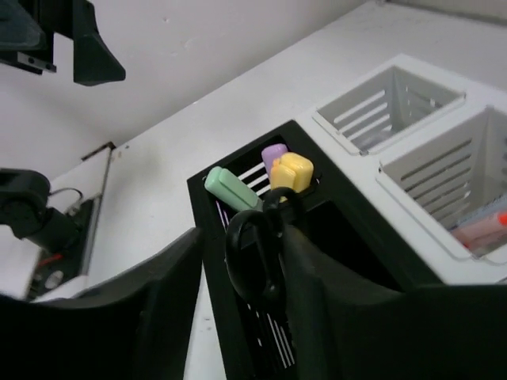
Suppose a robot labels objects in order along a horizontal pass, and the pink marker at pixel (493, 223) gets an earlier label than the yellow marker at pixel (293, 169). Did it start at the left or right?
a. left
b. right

b

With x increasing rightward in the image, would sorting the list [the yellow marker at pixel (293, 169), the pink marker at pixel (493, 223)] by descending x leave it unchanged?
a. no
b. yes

a

